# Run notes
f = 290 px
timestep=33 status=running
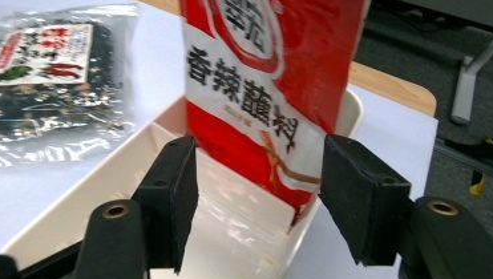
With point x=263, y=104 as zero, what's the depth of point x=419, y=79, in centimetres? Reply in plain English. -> Behind point x=263, y=104, at a greater camera distance, sits point x=419, y=79, by 128cm.
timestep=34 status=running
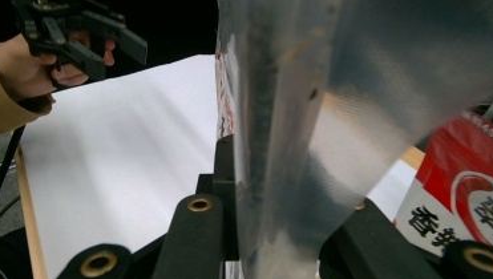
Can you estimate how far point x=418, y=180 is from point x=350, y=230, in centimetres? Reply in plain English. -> The estimated distance from point x=418, y=180 to point x=350, y=230 is 27cm.
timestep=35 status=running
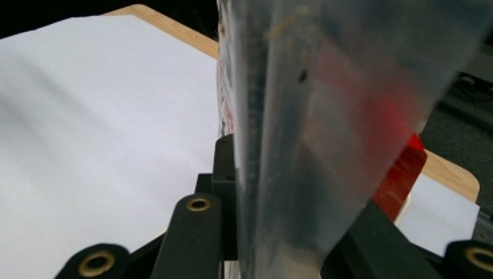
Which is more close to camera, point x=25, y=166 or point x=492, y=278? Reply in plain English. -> In the comparison between point x=25, y=166 and point x=492, y=278, the closer to the camera is point x=492, y=278.
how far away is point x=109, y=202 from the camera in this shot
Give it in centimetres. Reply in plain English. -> Point x=109, y=202 is at a depth of 32cm.
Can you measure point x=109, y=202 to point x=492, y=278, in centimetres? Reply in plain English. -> The vector from point x=109, y=202 to point x=492, y=278 has a length of 33cm.
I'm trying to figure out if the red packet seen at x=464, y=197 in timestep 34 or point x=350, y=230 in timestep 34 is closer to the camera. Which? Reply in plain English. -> Of the red packet seen at x=464, y=197 in timestep 34 and point x=350, y=230 in timestep 34, the one in front from the camera's view is point x=350, y=230 in timestep 34.
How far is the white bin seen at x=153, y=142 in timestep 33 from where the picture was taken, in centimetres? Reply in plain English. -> The camera is separated from the white bin seen at x=153, y=142 in timestep 33 by 24cm.
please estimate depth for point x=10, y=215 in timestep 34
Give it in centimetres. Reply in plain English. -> From where the picture was taken, point x=10, y=215 in timestep 34 is about 109cm away.
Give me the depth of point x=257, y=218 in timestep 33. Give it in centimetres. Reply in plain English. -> The distance from the camera to point x=257, y=218 in timestep 33 is 23cm.
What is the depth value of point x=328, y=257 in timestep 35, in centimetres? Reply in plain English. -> The distance between the lens and point x=328, y=257 in timestep 35 is 7cm.
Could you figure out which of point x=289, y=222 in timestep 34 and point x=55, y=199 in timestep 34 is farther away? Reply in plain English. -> Of point x=289, y=222 in timestep 34 and point x=55, y=199 in timestep 34, the more distant from the viewpoint is point x=55, y=199 in timestep 34.
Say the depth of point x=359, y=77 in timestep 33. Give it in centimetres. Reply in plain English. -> The distance between the lens and point x=359, y=77 in timestep 33 is 40cm.
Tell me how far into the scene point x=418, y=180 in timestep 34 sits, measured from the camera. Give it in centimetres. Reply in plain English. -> Looking through the camera, point x=418, y=180 in timestep 34 is about 29cm away.
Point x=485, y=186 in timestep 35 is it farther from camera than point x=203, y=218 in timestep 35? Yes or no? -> yes
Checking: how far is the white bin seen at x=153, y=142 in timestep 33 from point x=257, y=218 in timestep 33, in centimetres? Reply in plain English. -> The vector from the white bin seen at x=153, y=142 in timestep 33 to point x=257, y=218 in timestep 33 has a length of 11cm.
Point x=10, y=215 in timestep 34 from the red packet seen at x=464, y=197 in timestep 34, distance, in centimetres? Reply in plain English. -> Measured point to point, point x=10, y=215 in timestep 34 and the red packet seen at x=464, y=197 in timestep 34 are 142cm apart.
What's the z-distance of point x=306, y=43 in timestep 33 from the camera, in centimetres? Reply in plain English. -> Point x=306, y=43 in timestep 33 sits 13cm from the camera.
